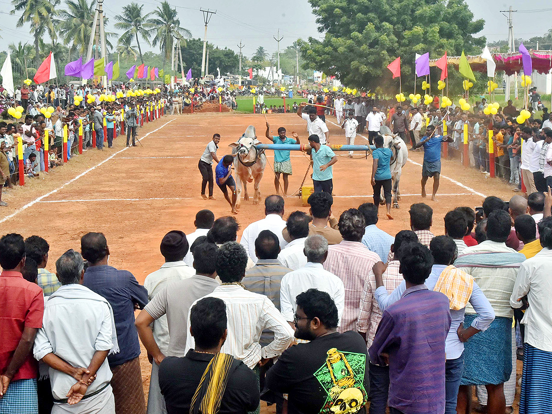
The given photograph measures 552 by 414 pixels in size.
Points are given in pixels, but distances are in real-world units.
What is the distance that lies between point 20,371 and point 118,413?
35.1 inches

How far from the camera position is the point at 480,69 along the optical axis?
89.0ft

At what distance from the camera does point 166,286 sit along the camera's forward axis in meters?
4.28

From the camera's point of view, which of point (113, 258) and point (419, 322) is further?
point (113, 258)

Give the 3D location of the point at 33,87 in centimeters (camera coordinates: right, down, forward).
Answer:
(-1531, -755, 3819)

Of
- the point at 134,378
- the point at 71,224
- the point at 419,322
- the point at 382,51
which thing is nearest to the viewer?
the point at 419,322

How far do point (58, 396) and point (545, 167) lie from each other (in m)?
11.7

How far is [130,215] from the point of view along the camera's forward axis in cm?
1359

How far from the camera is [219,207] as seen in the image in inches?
554

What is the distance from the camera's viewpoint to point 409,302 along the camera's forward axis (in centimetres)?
389

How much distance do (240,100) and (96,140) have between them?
50331 millimetres

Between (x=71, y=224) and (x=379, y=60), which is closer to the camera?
(x=71, y=224)

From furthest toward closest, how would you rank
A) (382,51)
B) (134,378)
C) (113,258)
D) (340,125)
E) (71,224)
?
(340,125) → (382,51) → (71,224) → (113,258) → (134,378)

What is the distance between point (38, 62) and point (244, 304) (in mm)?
69018

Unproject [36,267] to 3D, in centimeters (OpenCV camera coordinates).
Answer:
(-187, 47, 470)

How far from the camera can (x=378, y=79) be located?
104 ft

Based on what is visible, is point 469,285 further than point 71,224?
No

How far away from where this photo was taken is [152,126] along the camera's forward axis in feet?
124

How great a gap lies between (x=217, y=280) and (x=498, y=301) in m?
2.27

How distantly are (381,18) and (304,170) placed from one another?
49.6 ft

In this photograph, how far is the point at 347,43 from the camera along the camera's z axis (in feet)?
99.0

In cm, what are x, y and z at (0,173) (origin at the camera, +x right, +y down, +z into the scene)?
(-630, -77, 1382)

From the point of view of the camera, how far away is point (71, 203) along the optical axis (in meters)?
14.9
